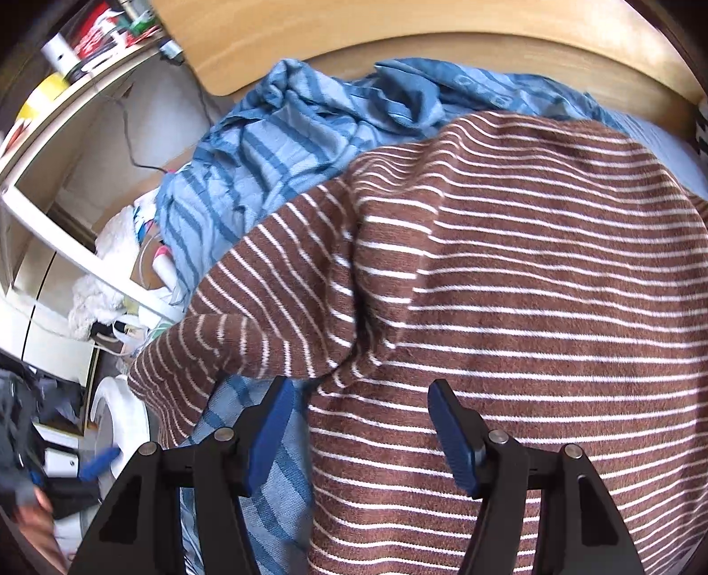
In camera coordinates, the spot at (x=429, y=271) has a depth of 6.9 inches.
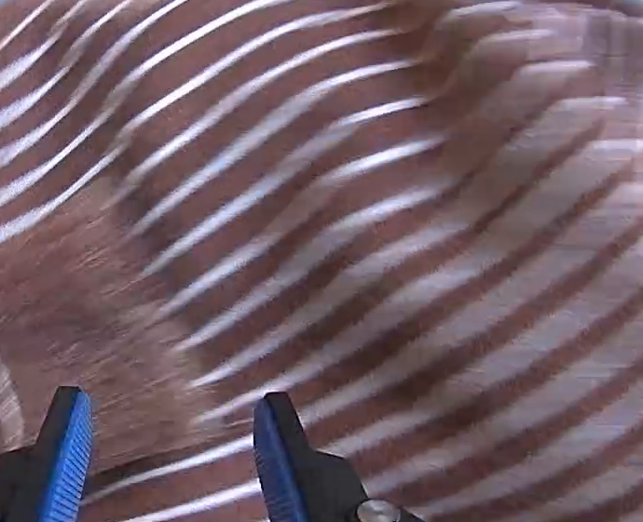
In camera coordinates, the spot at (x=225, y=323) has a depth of 6.7 inches.
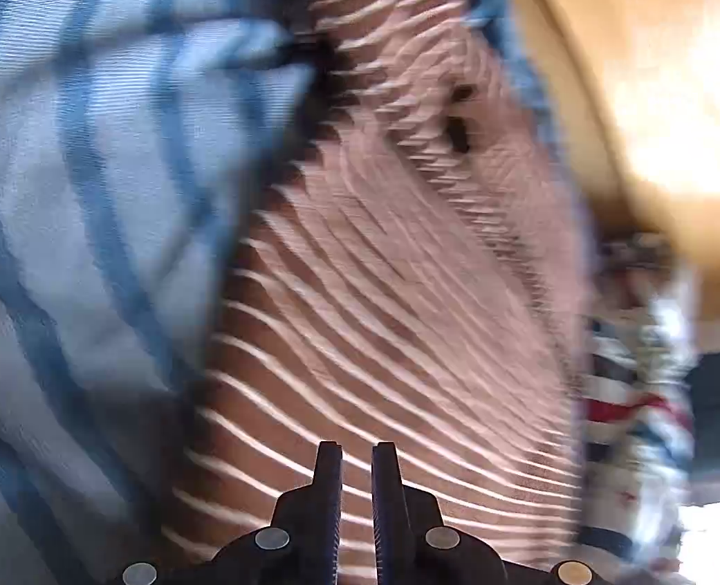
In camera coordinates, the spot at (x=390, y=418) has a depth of 8.5 inches.
